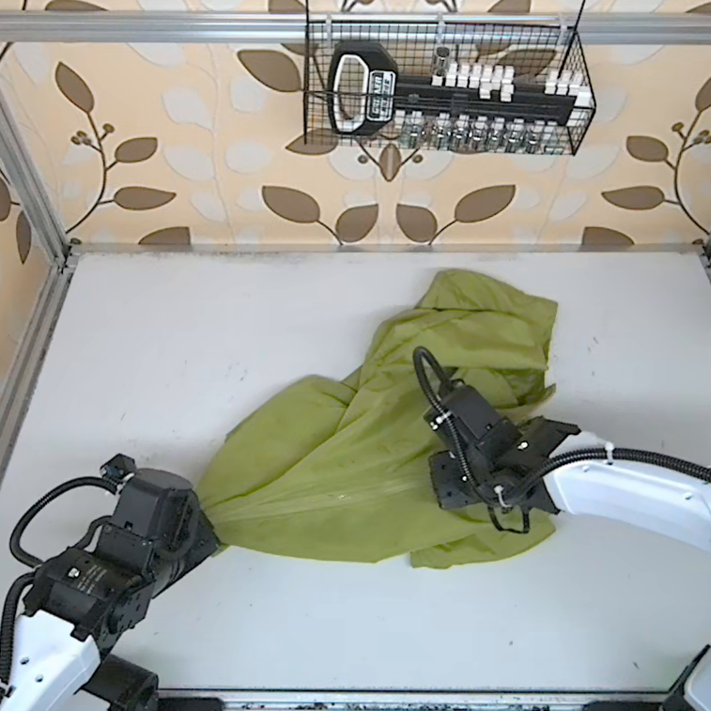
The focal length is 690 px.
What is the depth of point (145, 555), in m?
0.610
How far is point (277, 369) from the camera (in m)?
1.062
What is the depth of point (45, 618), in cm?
53.8
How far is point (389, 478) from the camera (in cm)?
91.1
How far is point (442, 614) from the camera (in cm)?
85.9
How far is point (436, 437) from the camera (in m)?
0.728
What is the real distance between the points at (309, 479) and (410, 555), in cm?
16.2
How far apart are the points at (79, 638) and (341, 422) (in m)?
0.467
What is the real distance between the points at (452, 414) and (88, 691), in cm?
43.6
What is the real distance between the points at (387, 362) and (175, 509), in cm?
43.0
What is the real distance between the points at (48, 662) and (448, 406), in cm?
41.4
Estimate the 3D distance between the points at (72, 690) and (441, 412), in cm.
40.2
